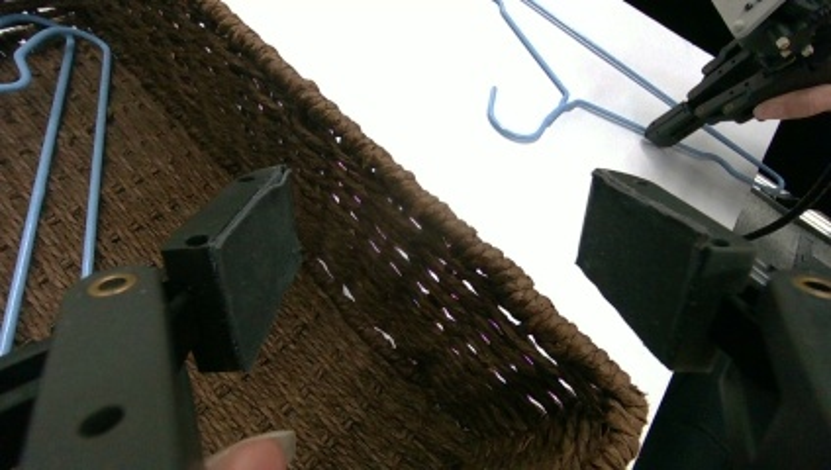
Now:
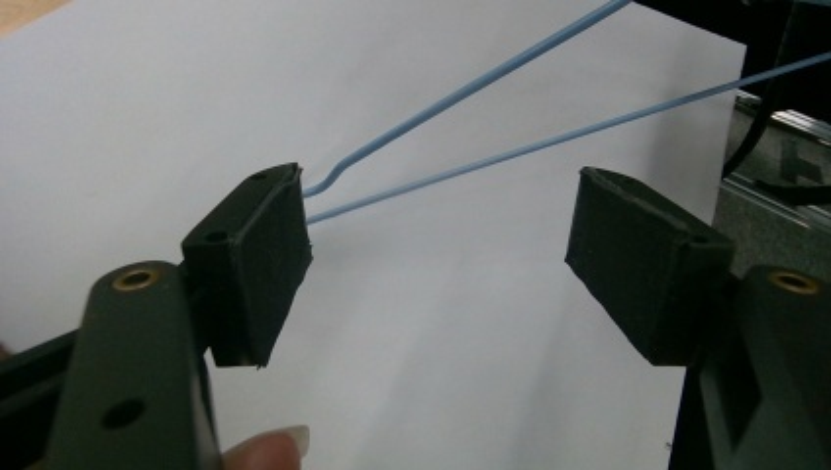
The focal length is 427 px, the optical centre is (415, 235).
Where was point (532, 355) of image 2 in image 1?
hidden
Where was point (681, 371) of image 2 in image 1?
hidden
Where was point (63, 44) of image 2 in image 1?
out of view
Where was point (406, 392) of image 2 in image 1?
hidden
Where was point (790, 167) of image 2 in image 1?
[803, 262]
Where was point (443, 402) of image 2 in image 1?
hidden
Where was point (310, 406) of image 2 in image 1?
hidden
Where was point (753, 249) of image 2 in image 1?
hidden
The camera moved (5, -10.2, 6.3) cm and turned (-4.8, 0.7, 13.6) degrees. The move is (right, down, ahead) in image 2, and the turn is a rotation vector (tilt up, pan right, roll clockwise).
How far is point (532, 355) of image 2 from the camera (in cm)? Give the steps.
Match in image 1: hidden, so can't triangulate
Estimated depth ≈ 23.7 cm
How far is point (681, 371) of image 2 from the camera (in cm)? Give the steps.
Match in image 1: hidden, so can't triangulate
Estimated depth ≈ 24.4 cm
